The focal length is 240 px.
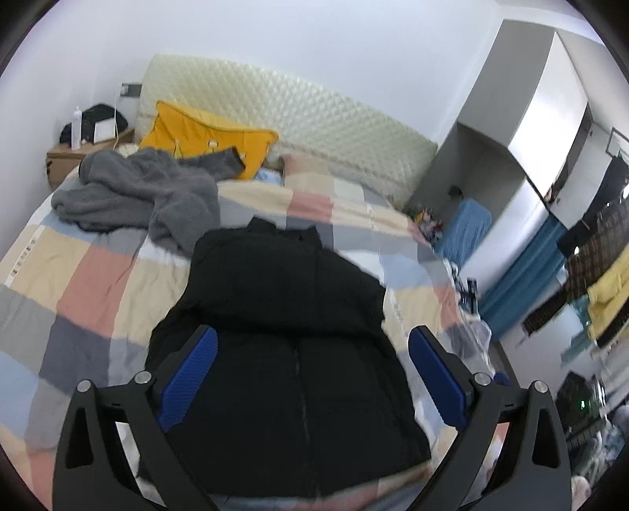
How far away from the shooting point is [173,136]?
0.865m

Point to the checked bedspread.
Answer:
(78, 275)

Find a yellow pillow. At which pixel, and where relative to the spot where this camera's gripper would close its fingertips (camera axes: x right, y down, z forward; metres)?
[204,133], offset (-0.493, -0.606, 0.786)

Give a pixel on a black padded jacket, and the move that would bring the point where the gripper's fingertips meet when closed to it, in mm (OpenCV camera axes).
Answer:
(286, 313), offset (-50, 72, 334)

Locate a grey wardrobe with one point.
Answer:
(511, 129)

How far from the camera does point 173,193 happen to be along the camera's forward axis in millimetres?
606

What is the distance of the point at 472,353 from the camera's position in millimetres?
683

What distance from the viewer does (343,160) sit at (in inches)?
49.98

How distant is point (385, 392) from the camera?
459 millimetres

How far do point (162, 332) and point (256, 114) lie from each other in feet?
3.527

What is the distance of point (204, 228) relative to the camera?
59.7 cm

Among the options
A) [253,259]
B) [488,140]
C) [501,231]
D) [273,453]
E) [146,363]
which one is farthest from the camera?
[501,231]

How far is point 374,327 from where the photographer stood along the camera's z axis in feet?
1.806

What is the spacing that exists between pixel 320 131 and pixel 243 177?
0.501 metres

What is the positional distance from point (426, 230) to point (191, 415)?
5.787ft

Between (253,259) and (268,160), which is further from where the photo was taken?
(268,160)

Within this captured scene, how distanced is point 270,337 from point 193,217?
37.3 centimetres

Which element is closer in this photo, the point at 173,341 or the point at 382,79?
the point at 173,341

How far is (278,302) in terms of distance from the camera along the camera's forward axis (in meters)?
0.462

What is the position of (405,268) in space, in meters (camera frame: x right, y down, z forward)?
(0.372, 0.038, 0.920)

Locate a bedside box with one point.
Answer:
(63, 157)

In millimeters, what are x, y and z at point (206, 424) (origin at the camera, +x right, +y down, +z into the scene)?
(-162, 254, 281)

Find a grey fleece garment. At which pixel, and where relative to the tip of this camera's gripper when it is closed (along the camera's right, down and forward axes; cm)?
(137, 193), offset (-51.6, -22.9, 42.6)
